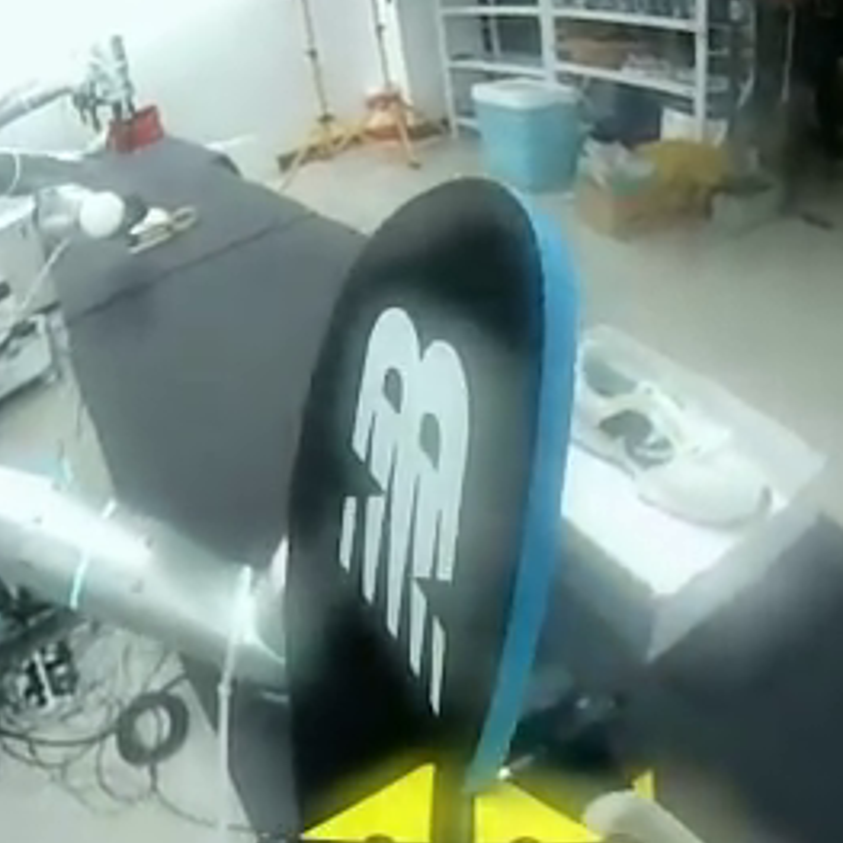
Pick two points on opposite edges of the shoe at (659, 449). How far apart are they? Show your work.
True span ≈ 10.4 cm
Opposite edges: (635, 486), (685, 411)
Apparent span = sqrt((685 - 635)^2 + (486 - 411)^2) = 90 px
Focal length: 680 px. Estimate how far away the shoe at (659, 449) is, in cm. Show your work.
Depth = focal length * true span / apparent span = 680 * 10.4 / 90 = 78.6 cm
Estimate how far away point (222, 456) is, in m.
0.91
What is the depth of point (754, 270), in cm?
271.8
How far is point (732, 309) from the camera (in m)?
2.50
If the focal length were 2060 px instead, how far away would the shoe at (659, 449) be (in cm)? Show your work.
Depth = focal length * true span / apparent span = 2060 * 10.4 / 90 = 238.0 cm
